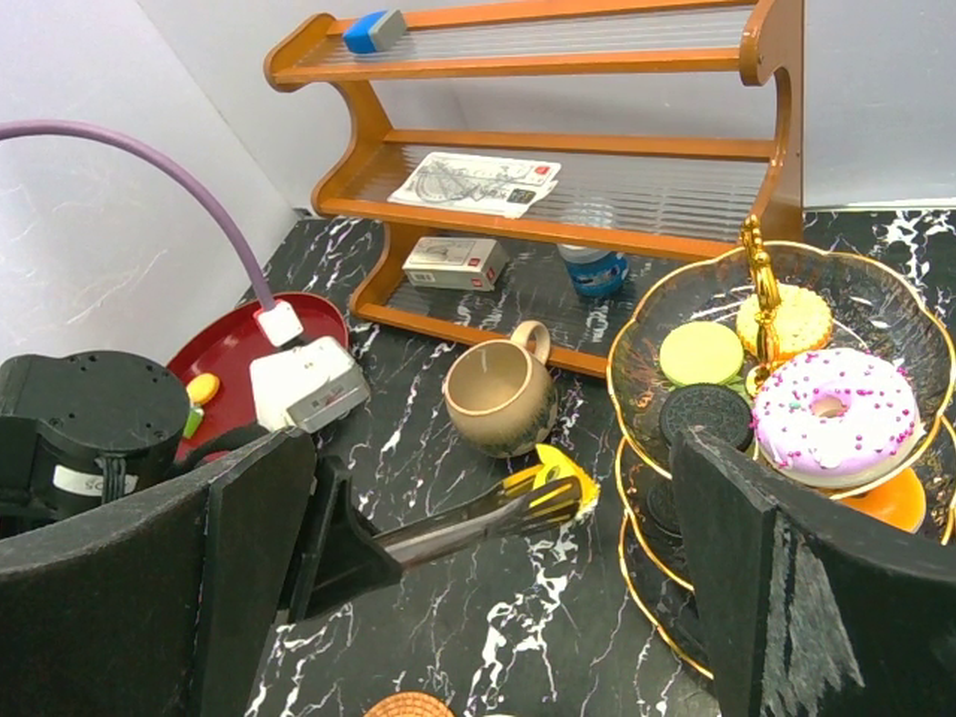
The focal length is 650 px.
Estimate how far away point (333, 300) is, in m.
0.878
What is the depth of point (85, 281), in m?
0.803
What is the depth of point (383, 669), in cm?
54.1
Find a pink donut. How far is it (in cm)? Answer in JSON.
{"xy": [834, 404], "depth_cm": 29.1}
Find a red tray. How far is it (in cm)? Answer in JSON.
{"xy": [223, 351], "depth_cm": 88.4}
